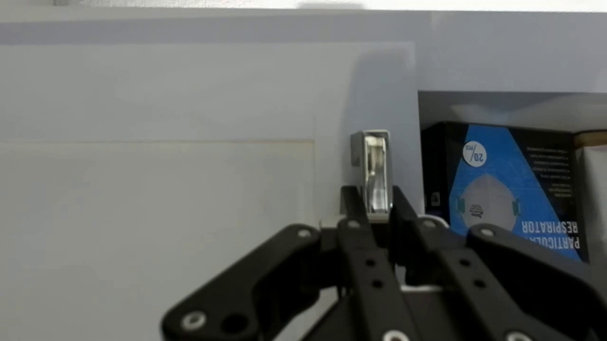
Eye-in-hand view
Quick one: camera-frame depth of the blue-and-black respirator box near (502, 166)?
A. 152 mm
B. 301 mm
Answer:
B
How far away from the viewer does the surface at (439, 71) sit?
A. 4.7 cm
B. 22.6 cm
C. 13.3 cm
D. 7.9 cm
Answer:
B
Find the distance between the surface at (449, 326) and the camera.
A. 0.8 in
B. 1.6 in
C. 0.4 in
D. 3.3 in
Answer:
D
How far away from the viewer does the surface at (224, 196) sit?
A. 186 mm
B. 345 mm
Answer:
A
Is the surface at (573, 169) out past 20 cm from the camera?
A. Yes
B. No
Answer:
A
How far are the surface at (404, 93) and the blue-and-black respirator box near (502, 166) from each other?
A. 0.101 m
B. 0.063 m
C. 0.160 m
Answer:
C
